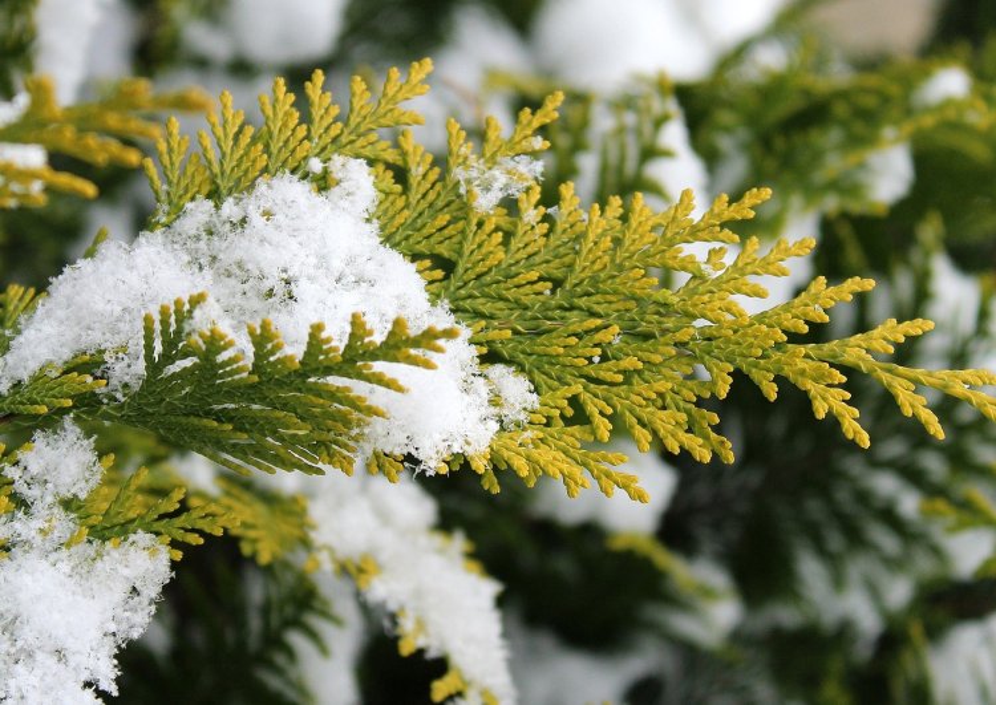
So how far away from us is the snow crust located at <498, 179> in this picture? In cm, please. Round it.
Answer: About 23 centimeters
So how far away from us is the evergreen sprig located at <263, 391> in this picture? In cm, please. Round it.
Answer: About 20 centimeters
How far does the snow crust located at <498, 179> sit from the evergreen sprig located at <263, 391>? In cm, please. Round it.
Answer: About 6 centimeters
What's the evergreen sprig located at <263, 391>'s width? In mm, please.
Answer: About 23 millimeters
